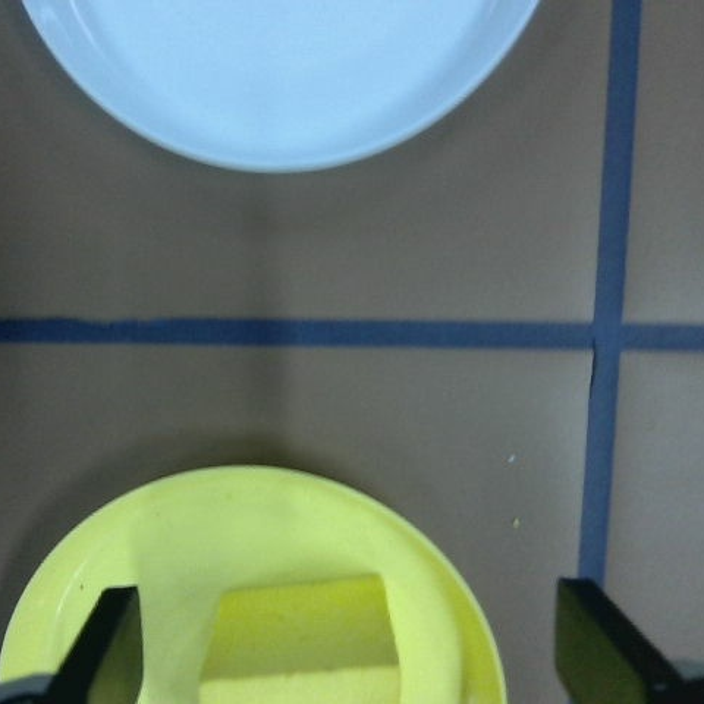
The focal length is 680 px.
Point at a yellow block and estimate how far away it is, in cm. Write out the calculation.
Position in the image: (295, 644)
Opposite edges: (211, 640), (393, 640)
Size in the image = 393 - 211 = 182 px
Physical size ~ 6.4 cm
Distance = focal length * physical size / size in the image = 680 * 6.4 / 182 = 23.9 cm
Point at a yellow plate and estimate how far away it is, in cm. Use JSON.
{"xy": [200, 534], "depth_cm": 27.0}
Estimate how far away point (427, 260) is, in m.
0.26
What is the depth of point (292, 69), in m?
0.25
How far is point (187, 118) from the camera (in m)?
0.25
